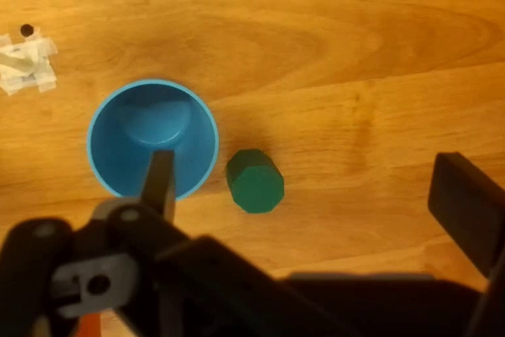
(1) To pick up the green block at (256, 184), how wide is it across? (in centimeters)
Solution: 4.1
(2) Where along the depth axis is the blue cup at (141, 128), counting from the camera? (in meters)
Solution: 0.363
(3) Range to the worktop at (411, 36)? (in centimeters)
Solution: 36.9
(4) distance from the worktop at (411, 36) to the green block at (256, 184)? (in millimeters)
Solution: 166
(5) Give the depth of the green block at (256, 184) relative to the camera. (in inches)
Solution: 13.5
